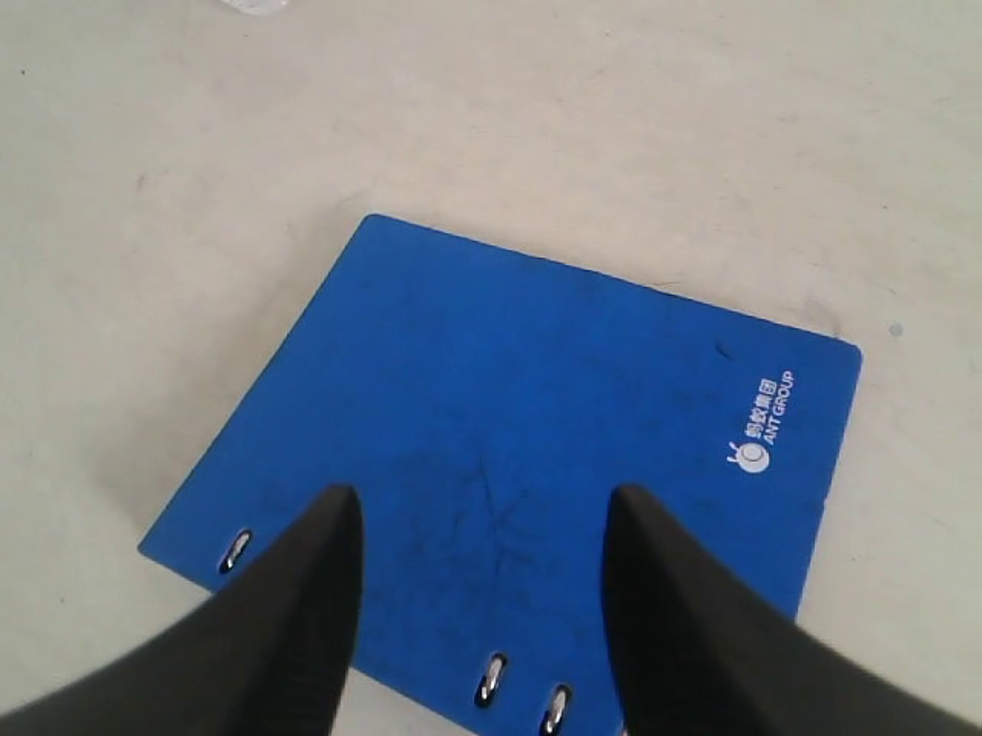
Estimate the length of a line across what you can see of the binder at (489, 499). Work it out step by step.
Actual size ≈ 15.4 cm
Opposite edges: (432, 707), (556, 262)
Size in pixels = √((556 − 432)² + (707 − 262)²) = 462 px
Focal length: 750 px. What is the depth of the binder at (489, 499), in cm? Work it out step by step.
Distance from the camera = focal length × actual size / size in pixels = 750 × 15.4 / 462 = 25.0 cm
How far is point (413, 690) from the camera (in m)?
0.215
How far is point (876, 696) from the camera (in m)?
0.066
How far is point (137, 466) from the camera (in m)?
0.287
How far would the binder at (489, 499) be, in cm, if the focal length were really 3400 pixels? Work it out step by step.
Distance from the camera = focal length × actual size / size in pixels = 3400 × 15.4 / 462 = 113.3 cm
